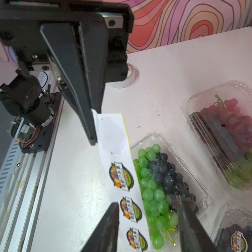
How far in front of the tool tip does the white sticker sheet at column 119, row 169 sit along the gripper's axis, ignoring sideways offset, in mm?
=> approximately 16 millimeters
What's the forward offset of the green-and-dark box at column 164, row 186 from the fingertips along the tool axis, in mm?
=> approximately 152 millimeters
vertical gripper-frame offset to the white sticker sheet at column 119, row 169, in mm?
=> 15 millimeters up
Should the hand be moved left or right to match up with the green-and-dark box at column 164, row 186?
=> right
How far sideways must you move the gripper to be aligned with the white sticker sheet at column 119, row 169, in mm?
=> 20 millimeters left
